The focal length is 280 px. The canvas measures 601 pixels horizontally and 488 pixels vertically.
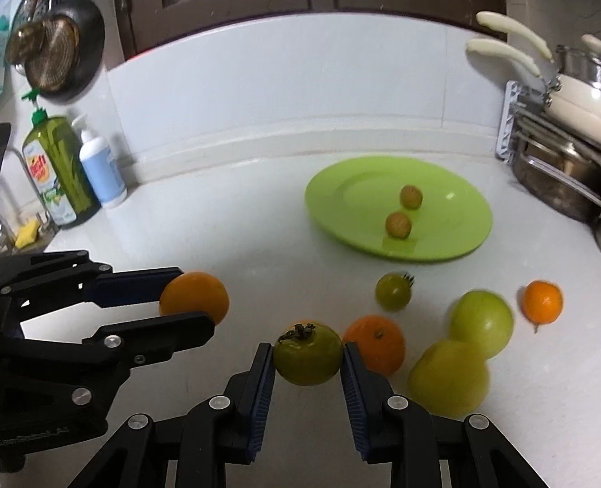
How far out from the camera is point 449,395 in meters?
0.115

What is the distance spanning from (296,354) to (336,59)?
0.438m

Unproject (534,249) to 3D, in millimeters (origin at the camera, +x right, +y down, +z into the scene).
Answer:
(273, -3, 241)

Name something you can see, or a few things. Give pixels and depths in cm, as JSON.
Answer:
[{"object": "low white backsplash", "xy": [259, 101], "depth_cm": 41.8}, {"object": "small green persimmon", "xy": [394, 290], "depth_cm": 19.7}]

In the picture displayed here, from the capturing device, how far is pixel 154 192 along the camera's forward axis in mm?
441

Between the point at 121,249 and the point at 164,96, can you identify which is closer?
the point at 121,249

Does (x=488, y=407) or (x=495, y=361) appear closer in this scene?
(x=488, y=407)

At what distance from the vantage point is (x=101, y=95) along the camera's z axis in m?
0.371

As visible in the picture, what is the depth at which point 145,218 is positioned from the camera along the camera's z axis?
37.3 cm

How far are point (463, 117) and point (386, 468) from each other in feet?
1.765

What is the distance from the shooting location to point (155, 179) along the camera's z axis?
1.591ft

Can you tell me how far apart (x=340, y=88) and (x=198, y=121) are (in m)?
0.248

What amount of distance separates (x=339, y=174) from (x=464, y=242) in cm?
18.7

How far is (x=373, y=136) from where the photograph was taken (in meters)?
0.442

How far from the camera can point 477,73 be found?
35.3cm

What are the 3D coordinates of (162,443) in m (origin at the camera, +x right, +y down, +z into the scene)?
(-0.040, 0.055, 0.056)

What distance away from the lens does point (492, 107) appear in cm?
38.9

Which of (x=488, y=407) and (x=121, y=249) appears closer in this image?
(x=488, y=407)
